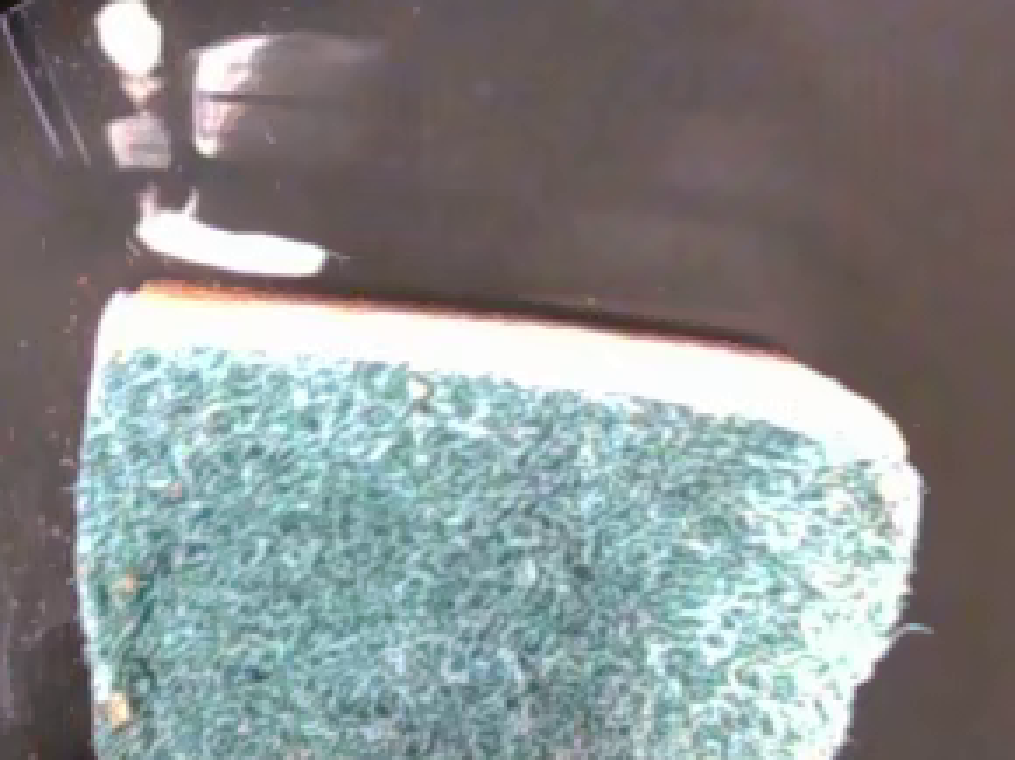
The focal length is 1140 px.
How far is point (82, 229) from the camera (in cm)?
9.9
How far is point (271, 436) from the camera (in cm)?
7.5
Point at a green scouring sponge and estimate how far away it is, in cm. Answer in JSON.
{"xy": [495, 555], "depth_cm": 7.6}
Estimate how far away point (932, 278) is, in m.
0.107
